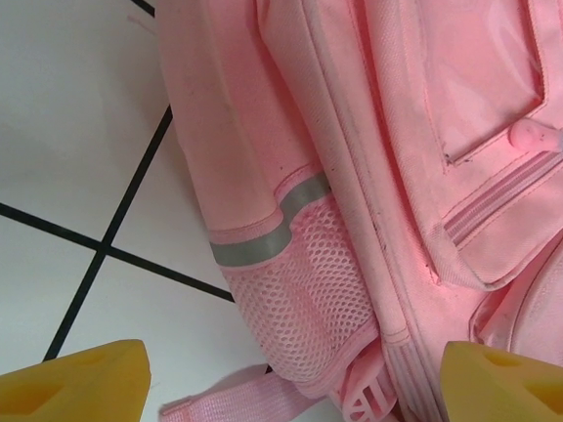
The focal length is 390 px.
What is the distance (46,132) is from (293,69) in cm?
9.4

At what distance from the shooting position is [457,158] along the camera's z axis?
15.6 cm

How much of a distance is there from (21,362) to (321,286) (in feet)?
0.369

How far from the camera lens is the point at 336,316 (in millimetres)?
156

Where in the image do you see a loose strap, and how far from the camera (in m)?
(228, 415), 0.182 m

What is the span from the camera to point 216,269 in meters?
0.181

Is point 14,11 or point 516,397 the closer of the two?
point 516,397

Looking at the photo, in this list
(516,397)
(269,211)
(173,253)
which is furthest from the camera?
(173,253)

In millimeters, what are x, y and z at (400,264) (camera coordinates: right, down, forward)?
(47, 21, 152)

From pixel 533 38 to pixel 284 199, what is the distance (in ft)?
0.447

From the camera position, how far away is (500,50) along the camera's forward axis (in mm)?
167

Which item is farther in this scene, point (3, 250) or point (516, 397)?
point (3, 250)

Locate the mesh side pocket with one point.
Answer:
(306, 294)

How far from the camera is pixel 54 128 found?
0.477ft

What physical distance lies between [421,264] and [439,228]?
17mm

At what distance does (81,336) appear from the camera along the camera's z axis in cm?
14.9

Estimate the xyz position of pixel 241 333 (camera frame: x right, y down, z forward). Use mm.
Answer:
(-19, 60, 188)

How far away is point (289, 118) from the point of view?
0.440 ft

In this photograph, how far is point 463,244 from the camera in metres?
0.156
